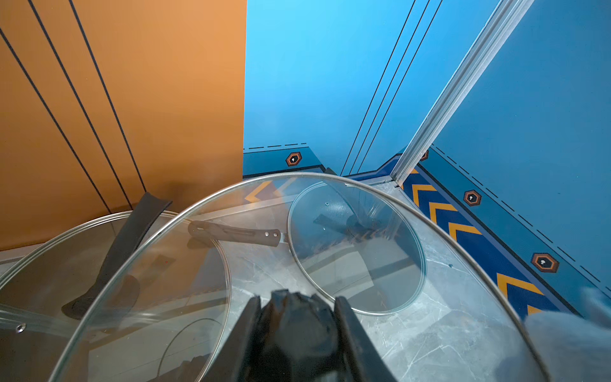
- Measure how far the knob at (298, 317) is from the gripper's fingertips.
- Close to 0.8 in.
